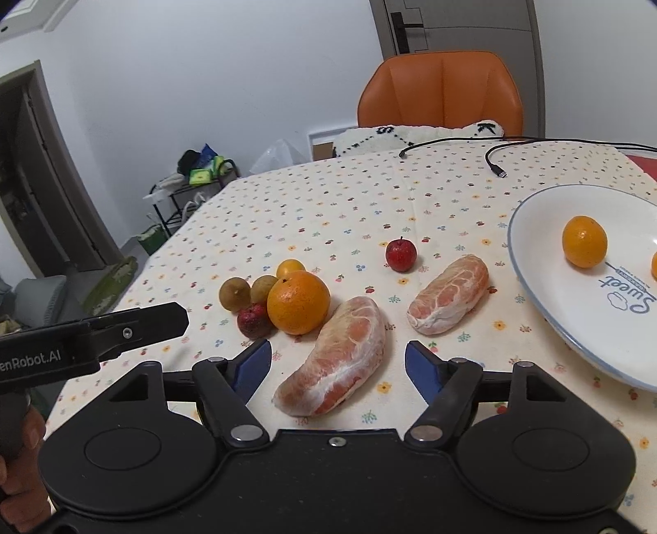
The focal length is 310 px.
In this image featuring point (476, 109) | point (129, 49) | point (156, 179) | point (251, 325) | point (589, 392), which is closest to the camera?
point (589, 392)

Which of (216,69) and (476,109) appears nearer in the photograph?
(476,109)

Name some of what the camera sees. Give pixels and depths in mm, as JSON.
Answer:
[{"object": "red apple-like fruit", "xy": [401, 254], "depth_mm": 227}, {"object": "white plate", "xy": [529, 263], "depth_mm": 173}]

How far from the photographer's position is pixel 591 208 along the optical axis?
197 mm

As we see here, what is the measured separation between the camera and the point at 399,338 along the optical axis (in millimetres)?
187

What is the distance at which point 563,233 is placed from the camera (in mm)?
182

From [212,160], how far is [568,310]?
192.7 centimetres

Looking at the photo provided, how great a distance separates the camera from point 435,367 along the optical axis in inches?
3.85

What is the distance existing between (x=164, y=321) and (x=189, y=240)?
0.28 m

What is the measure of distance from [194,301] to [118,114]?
2.29m

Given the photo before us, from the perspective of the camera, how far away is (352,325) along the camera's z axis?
7.01 inches

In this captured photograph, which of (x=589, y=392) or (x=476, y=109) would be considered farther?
(x=476, y=109)

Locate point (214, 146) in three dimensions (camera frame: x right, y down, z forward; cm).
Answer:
(-79.4, -80.1, 173.7)

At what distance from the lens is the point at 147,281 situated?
318mm

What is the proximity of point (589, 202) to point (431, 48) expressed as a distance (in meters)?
1.51

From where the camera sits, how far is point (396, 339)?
0.19 metres

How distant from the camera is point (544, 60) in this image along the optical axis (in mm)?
1060

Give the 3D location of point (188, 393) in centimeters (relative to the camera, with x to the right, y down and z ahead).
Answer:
(-4.6, 3.7, 8.1)
